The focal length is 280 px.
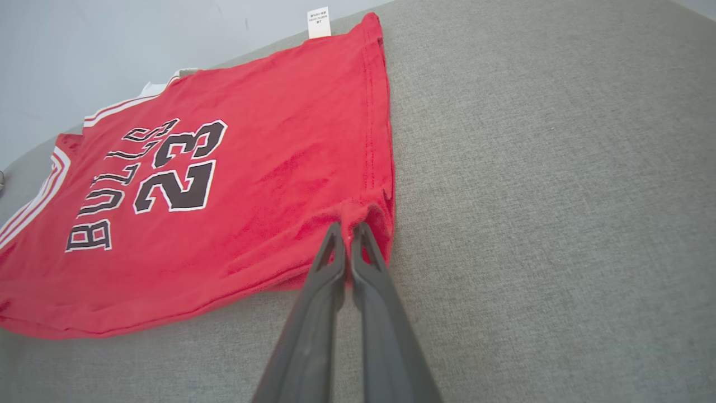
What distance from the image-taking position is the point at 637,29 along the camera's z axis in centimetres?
19.8

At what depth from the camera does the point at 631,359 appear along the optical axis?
109 millimetres

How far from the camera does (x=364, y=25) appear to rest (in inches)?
10.83

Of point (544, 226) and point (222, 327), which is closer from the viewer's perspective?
point (544, 226)

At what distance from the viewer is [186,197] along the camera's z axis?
0.706 feet

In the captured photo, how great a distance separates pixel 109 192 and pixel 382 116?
261mm

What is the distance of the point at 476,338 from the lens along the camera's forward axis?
0.13 m

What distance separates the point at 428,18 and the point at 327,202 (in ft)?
0.80

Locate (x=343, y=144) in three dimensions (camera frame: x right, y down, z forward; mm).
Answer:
(-11, -57, 199)

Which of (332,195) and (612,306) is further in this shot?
(332,195)

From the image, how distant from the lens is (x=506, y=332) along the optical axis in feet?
0.42

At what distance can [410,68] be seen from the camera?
23.4cm

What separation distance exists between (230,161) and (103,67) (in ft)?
1.90

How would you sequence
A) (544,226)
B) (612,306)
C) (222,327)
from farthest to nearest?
(222,327)
(544,226)
(612,306)

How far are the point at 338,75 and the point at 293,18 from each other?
1.194 feet

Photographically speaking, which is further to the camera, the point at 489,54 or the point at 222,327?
the point at 489,54

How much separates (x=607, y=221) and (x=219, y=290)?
0.21m

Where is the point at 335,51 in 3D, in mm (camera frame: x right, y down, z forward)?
(-23, -168, 266)

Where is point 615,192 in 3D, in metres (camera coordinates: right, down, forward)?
(0.134, -0.015, 0.137)

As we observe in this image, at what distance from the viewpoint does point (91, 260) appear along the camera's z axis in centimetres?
21.0

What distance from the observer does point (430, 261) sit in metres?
0.15

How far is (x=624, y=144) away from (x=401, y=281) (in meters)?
0.15

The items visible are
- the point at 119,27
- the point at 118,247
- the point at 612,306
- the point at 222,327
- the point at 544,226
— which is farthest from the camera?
the point at 119,27
